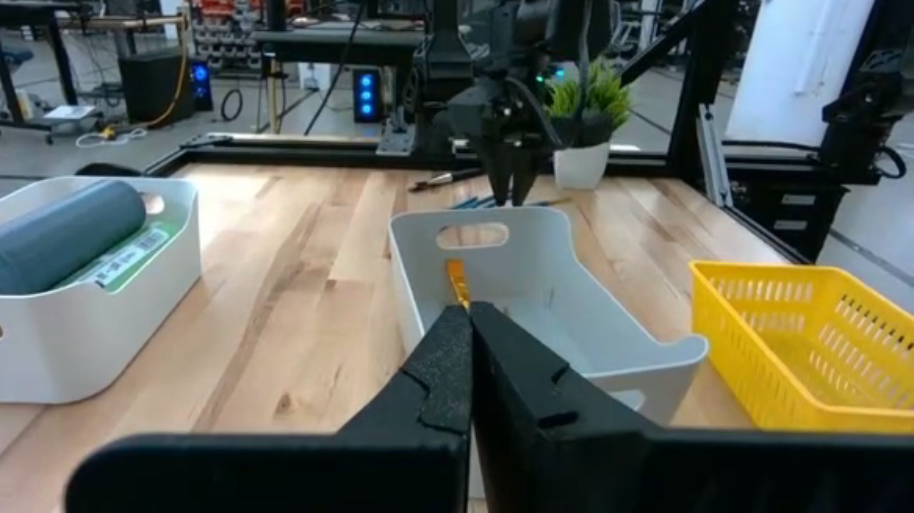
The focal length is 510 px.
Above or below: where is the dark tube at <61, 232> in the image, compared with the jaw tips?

Above.

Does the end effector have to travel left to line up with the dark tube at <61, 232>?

Yes.

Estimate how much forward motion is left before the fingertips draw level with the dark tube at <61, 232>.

Approximately 23.2 cm.

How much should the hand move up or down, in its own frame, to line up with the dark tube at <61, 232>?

Down: 6.1 cm.

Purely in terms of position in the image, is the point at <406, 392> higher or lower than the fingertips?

Lower.

